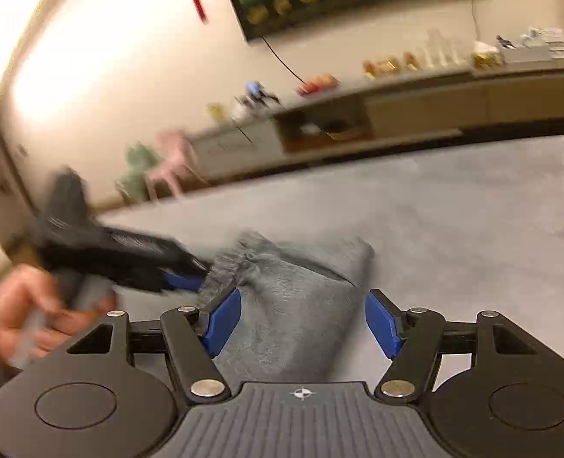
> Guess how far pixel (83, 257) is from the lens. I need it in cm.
24.8 cm
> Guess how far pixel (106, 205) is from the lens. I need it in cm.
335.6 cm
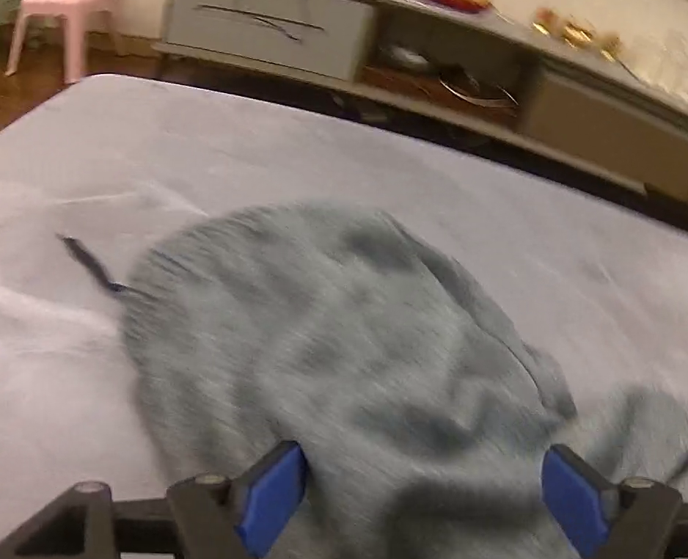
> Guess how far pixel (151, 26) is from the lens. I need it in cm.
183.4 cm
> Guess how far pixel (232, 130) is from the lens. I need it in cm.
50.8 cm
